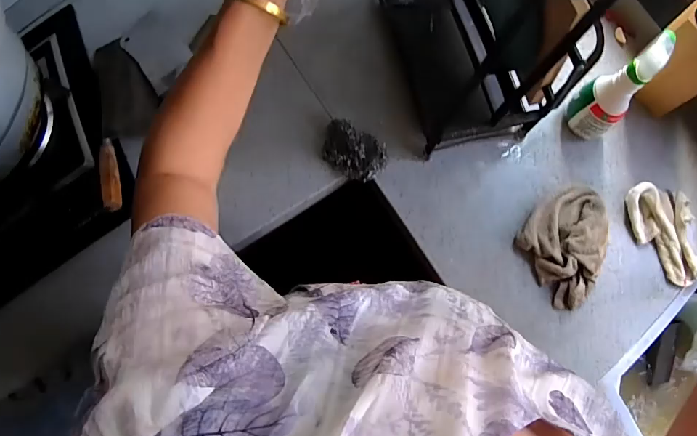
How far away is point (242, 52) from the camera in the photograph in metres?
0.324

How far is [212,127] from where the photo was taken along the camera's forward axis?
33.7cm

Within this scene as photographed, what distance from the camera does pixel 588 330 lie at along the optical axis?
0.572 metres

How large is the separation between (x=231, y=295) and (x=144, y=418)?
0.116 m

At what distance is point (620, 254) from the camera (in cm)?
59.3

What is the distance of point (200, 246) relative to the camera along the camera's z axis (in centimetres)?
27.4

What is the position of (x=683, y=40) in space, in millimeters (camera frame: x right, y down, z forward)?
(464, -238, 457)

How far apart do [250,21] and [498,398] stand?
30.7 cm

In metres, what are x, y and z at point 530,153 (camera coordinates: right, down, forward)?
(0.266, -0.092, 0.618)

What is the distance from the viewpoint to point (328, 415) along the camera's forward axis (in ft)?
0.628

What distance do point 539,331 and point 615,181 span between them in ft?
0.894

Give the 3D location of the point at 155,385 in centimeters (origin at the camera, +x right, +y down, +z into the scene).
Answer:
(-7.3, 6.4, 15.1)

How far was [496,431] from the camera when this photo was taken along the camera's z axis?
198 millimetres

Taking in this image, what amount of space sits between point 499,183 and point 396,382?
0.459m

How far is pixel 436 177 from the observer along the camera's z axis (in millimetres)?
602

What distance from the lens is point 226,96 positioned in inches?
13.13

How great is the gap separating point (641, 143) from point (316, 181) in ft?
1.787

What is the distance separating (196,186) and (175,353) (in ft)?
0.613
